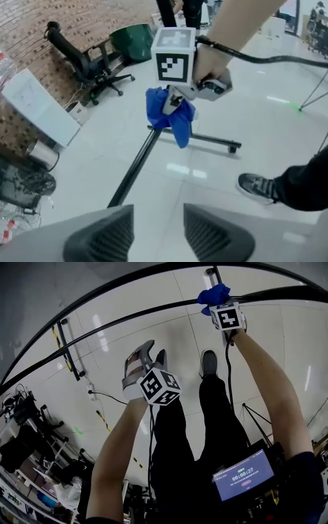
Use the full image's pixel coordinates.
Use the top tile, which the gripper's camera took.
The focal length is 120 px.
Find the distance between the cloth at column 171, row 117 and the camera. Tell me briefly. 32.8 cm from the camera.
I'm trying to figure out if the spot at pixel column 154, row 112 or the spot at pixel column 159, row 78 is closer to the camera. Which? Answer in a sentence. I'd say the spot at pixel column 159, row 78.
Checking: how far is the spot at pixel column 65, row 66 from my camera right now? Answer in a sentence. I'd say 114.4 cm.
what is the distance from camera to the spot at pixel column 49, row 201 minus the distance to the spot at pixel column 205, row 67
Tell me briefly. Roughly 43.8 cm farther from the camera.
Give the range difference of the spot at pixel column 57, row 149 relative to the spot at pixel column 244, row 124. Tell me briefly. by 33.9 cm
Work out how far the cloth at column 171, row 117 is from the spot at pixel column 154, row 112. Answer in a sentence. The distance is about 4.9 cm.
